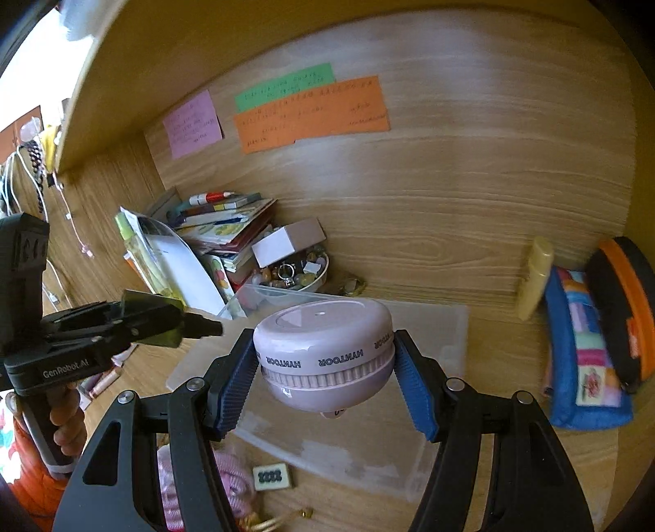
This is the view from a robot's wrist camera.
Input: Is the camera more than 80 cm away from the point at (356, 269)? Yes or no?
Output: no
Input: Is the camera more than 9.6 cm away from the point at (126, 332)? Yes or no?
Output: yes
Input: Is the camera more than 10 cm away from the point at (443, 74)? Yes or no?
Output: yes
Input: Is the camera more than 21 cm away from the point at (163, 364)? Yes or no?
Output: yes
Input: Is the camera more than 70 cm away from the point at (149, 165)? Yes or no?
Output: no
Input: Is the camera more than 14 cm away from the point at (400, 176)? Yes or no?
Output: yes
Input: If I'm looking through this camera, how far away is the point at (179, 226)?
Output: ~35.5 cm
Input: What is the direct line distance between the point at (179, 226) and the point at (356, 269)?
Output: ~28.9 cm
